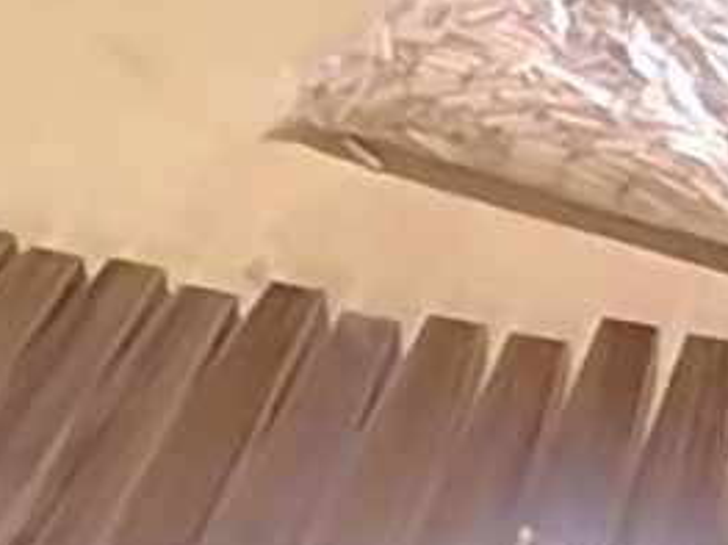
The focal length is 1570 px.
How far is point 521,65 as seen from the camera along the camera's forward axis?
31.79 inches

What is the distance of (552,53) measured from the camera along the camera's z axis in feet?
2.657

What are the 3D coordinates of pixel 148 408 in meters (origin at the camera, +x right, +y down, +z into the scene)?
(-0.091, 0.058, 0.686)

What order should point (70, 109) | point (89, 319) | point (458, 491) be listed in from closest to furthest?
1. point (458, 491)
2. point (89, 319)
3. point (70, 109)

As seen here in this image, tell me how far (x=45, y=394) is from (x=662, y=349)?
0.900ft

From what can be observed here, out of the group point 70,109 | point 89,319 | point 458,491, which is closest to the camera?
point 458,491

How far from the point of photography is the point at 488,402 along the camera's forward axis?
690 mm

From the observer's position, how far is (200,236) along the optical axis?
798mm

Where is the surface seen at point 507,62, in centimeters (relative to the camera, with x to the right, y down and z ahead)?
(7.5, -11.0, 81.1)

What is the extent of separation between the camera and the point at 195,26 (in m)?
0.952

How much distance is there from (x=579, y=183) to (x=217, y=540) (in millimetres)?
274

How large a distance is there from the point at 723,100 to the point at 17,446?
14.94 inches

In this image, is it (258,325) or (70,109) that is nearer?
(258,325)

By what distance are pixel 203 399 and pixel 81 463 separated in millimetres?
56

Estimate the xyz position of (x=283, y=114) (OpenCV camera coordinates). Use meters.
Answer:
(-0.043, -0.086, 0.863)

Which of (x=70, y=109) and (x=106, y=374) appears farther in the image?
(x=70, y=109)

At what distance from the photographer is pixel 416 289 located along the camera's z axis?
76.4cm

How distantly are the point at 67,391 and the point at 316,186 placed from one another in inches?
7.54

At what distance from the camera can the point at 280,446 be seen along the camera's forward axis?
2.204 feet

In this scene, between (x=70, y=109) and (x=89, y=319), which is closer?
(x=89, y=319)

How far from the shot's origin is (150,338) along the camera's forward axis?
0.713 m

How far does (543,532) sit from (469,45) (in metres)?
0.298

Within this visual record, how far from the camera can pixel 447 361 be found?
709 millimetres
